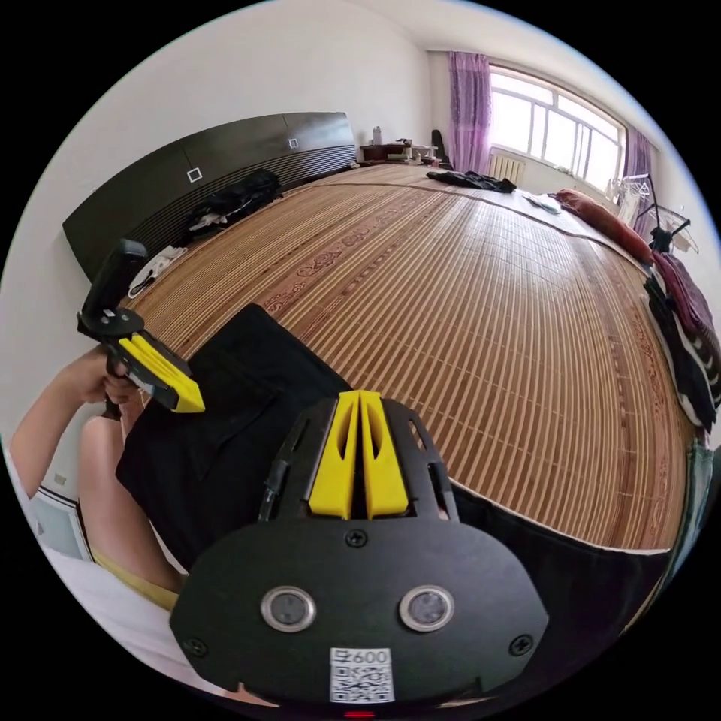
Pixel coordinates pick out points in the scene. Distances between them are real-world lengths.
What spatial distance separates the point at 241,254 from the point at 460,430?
0.775 meters

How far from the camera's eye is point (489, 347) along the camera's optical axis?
0.960 feet

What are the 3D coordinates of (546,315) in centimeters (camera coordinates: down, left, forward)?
(-10.9, -36.8, 31.4)

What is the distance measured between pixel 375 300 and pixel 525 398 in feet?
0.963

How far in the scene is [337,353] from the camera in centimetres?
31.3

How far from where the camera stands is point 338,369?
0.297 meters

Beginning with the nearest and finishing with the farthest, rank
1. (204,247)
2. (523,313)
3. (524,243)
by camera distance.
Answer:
(523,313)
(524,243)
(204,247)

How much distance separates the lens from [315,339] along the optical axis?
1.095 ft

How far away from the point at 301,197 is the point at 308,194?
0.055 metres

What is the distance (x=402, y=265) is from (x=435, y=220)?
12.72 inches

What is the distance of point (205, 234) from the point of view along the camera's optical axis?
872 millimetres

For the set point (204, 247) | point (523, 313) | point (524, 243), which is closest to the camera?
point (523, 313)

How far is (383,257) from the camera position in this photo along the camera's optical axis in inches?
17.66

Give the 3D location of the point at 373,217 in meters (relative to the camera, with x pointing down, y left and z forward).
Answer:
(-0.515, -0.044, 0.602)

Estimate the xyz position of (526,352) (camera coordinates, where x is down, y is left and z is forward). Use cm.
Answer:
(-3.0, -26.7, 27.9)

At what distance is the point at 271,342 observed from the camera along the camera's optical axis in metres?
0.320

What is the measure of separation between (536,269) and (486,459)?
0.514 meters

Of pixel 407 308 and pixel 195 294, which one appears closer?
pixel 407 308

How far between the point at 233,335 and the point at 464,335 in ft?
1.305

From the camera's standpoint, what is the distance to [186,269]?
61.9 centimetres

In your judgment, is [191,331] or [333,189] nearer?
[191,331]

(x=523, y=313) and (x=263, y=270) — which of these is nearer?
(x=523, y=313)

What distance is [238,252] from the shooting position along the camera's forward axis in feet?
1.963
